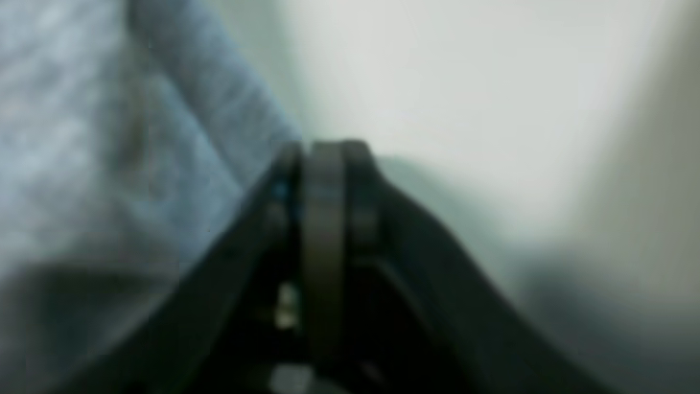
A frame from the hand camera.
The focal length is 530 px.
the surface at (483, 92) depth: 12 centimetres
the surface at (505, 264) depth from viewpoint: 13 centimetres
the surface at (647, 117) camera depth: 12 centimetres
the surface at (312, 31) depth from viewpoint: 13 centimetres
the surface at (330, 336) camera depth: 10 centimetres
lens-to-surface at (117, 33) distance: 12 centimetres
